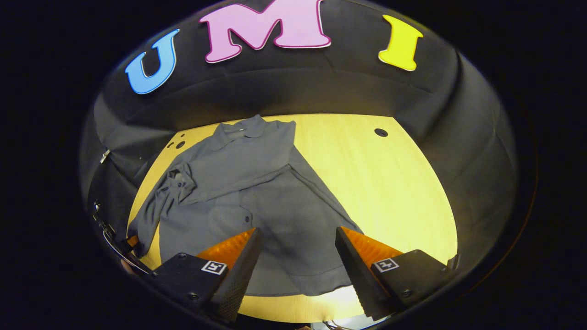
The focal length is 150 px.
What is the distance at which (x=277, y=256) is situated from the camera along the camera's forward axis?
0.229 m

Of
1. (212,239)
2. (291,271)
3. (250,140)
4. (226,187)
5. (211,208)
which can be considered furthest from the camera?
(250,140)

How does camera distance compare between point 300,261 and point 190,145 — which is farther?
point 190,145

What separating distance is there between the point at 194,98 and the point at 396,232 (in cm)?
78.8

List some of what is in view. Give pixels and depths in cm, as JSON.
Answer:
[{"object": "grey garment", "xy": [247, 192], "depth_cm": 33.7}, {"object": "yellow wooden table", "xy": [390, 183], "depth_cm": 32.7}]

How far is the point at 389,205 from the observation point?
28.6 centimetres

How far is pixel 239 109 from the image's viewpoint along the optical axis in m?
0.524

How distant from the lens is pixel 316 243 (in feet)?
0.805

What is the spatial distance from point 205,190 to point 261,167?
17.3cm

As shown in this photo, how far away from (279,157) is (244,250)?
0.318 meters

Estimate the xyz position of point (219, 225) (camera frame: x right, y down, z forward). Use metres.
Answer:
(-0.158, 0.135, 0.261)

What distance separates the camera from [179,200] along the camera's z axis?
12.54 inches

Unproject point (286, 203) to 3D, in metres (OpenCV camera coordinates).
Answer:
(-0.017, 0.086, 0.314)

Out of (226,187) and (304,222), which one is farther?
(226,187)

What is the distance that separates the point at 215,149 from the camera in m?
0.459

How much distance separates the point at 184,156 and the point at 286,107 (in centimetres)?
44.9

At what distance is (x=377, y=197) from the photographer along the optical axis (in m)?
0.305

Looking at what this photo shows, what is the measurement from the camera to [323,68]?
1.156 feet
